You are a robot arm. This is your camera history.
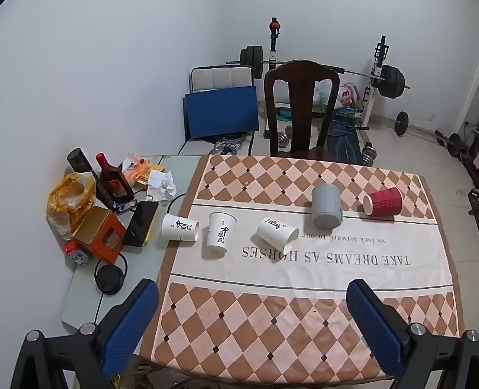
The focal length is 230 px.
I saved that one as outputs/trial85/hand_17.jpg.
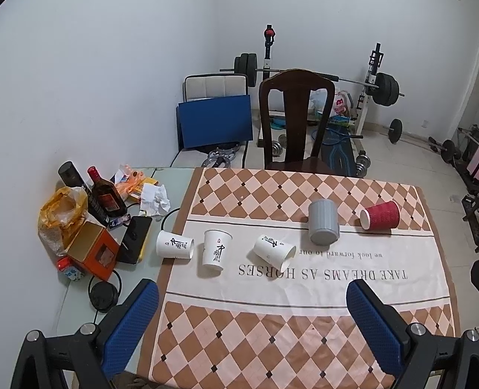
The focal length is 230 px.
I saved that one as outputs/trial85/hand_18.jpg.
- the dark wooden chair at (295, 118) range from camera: 114.8 cm
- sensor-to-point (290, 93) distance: 106.6 cm
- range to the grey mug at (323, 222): 54.1 cm
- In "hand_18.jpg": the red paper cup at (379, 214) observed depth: 55.7 cm
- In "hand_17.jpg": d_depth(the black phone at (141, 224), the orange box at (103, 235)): 10.4 cm
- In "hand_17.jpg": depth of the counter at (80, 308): 47.0 cm
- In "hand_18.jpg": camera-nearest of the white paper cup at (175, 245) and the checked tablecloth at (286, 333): the checked tablecloth
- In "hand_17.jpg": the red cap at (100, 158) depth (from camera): 56.9 cm
